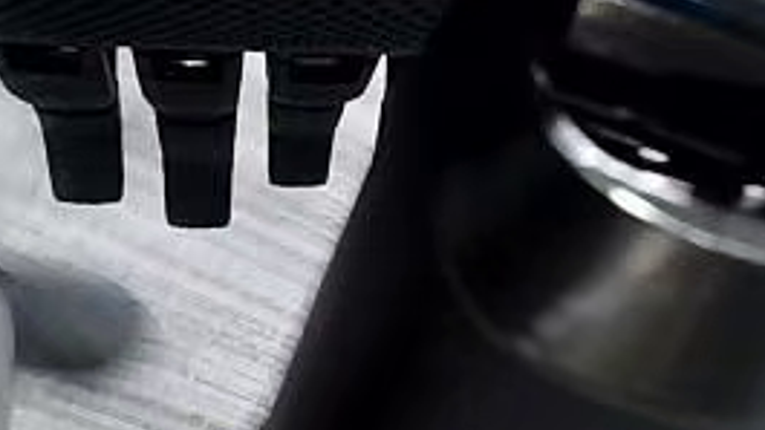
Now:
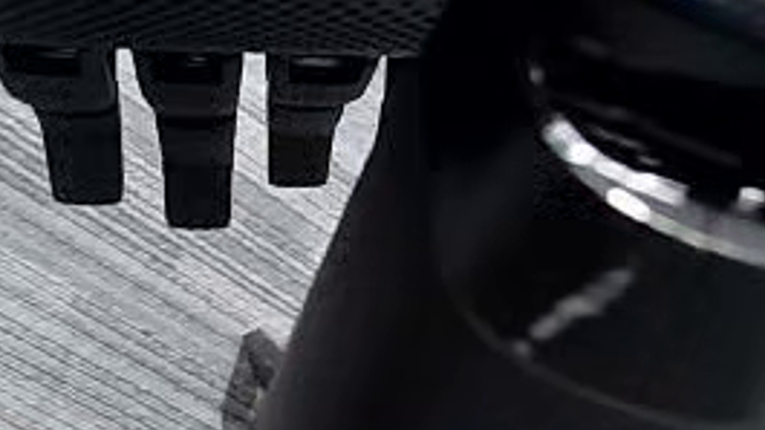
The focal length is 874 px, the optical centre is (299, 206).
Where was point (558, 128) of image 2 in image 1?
on the gripper
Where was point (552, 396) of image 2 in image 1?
on the gripper
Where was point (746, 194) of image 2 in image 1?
on the gripper
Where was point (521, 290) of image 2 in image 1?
on the gripper
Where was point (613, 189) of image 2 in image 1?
on the gripper
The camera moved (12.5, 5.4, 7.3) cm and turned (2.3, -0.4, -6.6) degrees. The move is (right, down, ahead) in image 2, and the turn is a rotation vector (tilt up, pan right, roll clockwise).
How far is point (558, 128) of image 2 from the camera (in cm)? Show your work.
Same point in image 1: it moves with the camera, so can't triangulate
Estimated depth ≈ 6.1 cm
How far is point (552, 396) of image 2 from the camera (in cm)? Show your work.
Same point in image 1: it moves with the camera, so can't triangulate
Estimated depth ≈ 6.4 cm
